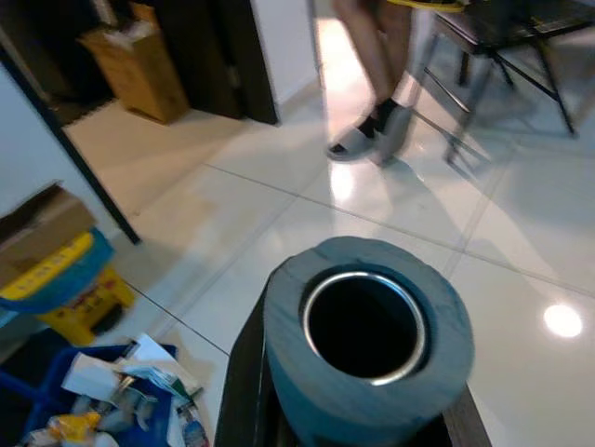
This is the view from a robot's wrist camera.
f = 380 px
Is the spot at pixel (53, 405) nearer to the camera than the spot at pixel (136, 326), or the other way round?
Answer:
spot at pixel (53, 405)
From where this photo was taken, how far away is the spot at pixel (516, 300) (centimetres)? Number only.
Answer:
94.1
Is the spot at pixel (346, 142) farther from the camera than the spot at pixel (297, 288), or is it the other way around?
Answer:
spot at pixel (346, 142)
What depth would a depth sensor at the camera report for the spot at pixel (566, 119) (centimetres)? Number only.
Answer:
130.7
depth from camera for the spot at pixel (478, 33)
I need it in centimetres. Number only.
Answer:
117.3
